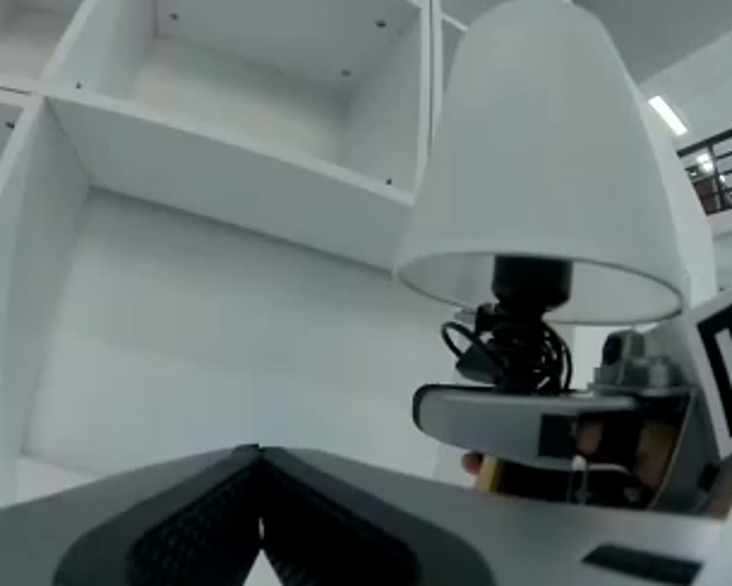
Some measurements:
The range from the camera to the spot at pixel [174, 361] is 47 centimetres.
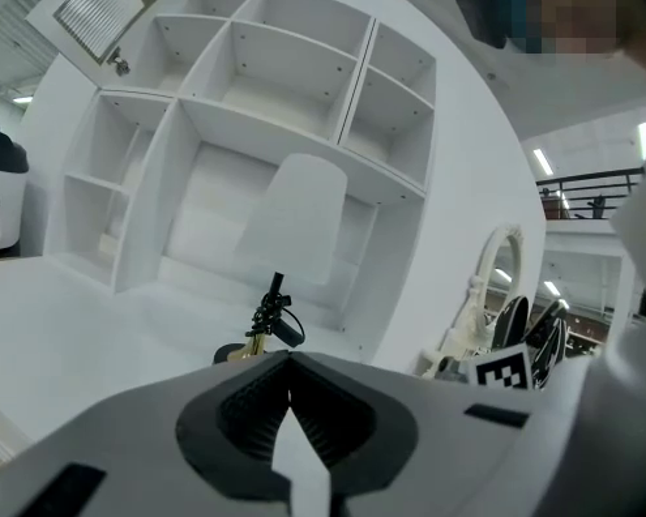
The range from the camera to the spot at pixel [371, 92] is 53 centimetres.
